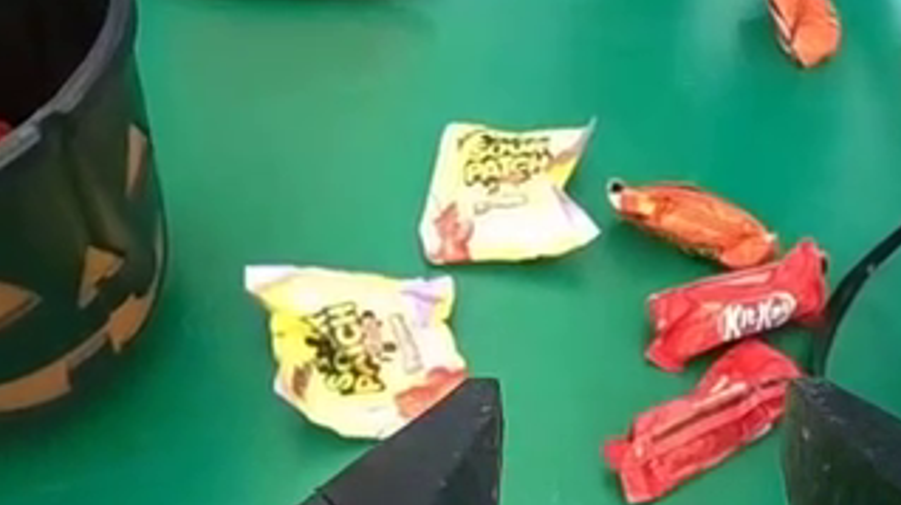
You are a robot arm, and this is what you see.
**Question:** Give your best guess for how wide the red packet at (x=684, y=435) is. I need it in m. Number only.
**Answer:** 0.026

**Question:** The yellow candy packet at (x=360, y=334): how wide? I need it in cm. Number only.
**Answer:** 7.1

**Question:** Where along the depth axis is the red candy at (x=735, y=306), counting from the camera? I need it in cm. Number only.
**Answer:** 35.7

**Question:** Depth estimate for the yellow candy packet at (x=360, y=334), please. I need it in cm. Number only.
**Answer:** 33.4

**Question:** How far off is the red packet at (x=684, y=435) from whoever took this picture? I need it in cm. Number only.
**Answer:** 32.4

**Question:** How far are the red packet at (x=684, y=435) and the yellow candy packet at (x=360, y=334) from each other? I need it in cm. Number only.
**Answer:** 12.2

